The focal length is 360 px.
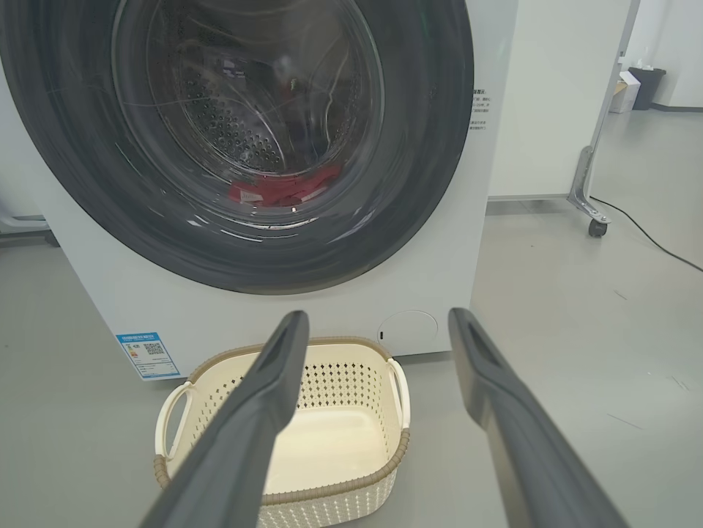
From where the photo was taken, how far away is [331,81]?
399 millimetres

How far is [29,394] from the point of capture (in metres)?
0.511

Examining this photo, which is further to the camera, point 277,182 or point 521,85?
point 521,85

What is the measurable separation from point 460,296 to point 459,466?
0.239 metres

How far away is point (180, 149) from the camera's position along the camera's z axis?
16.88 inches

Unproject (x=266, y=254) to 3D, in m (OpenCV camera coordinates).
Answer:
(-0.097, -0.010, 0.424)

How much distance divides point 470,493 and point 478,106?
1.561 feet

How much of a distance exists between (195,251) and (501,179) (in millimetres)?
912

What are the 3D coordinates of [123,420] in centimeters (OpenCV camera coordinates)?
(-31.5, 21.6, 49.6)

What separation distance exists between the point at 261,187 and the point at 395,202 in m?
0.169

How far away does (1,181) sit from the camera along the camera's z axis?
910 millimetres

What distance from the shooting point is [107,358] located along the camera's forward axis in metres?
0.579

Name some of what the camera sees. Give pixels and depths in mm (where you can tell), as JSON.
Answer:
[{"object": "cream basket", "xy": [358, 388]}, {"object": "white washing machine", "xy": [451, 249], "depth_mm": 496}]

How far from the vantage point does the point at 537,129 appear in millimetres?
960

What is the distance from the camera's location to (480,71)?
0.379m

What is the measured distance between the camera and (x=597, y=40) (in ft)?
2.752

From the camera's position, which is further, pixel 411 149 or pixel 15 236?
pixel 15 236
